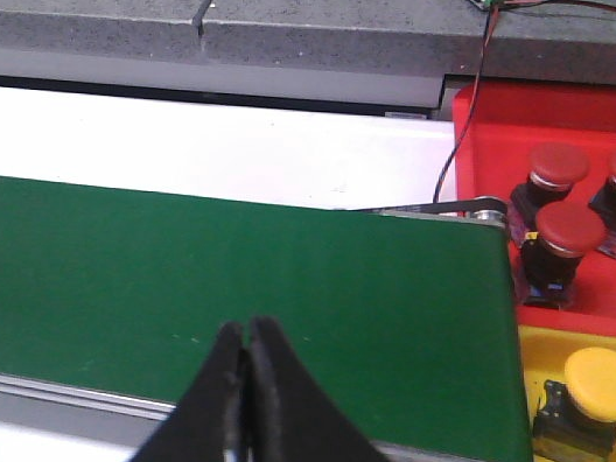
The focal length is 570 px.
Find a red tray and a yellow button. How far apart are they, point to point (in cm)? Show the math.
Red tray: at (561, 117), depth ≈ 50.7 cm
Yellow button: at (587, 397), depth ≈ 27.6 cm
Offset across the image ≈ 20.5 cm
Depth offset = 50.7 - 27.6 = 23.1 cm
Distance = sqrt(offset across the image^2 + depth offset^2) = sqrt(20.5^2 + 23.1^2) = 30.9 cm
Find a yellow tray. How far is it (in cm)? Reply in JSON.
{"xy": [550, 349], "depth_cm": 35.5}
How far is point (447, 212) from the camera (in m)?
0.378
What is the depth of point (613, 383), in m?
0.278
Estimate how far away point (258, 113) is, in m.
0.571
